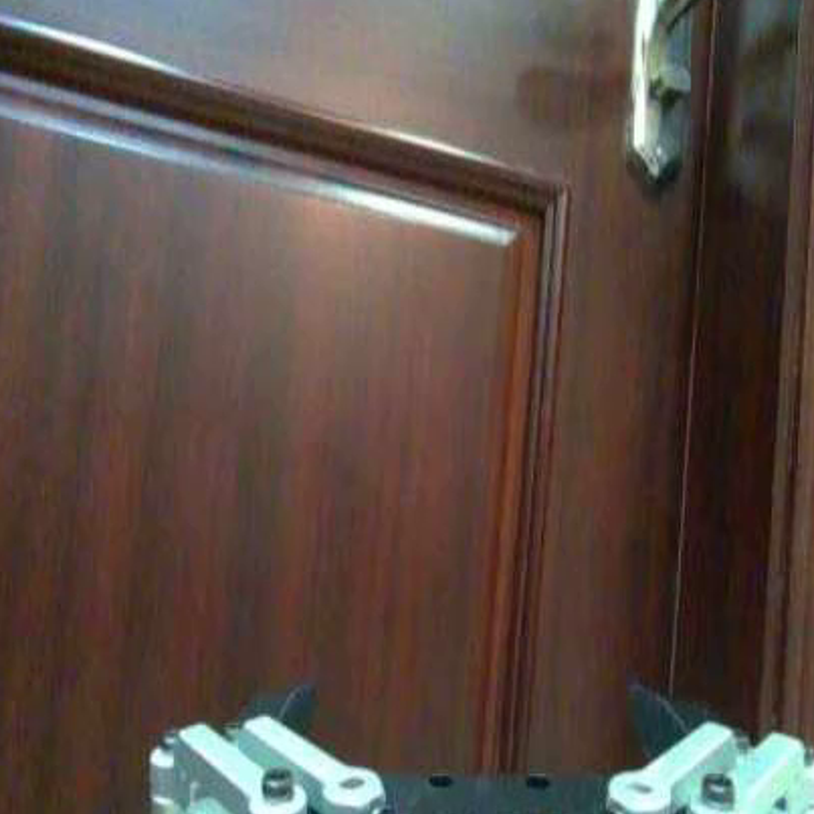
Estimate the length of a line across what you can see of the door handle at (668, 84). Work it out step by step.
Physical span ≈ 4.3 cm
Edge pixels: (633, 79), (689, 88)
Span in pixels = √((689 - 633)² + (88 - 79)²) = 57 px
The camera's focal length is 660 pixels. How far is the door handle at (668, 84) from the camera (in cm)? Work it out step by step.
Distance = focal length · physical span / span in pixels = 660 · 4.3 / 57 = 49.8 cm
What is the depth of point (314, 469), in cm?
46.4
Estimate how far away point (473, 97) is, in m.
0.50
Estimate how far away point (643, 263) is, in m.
0.53
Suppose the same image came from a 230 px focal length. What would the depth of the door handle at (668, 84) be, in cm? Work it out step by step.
Distance = focal length · physical span / span in pixels = 230 · 4.3 / 57 = 17.4 cm
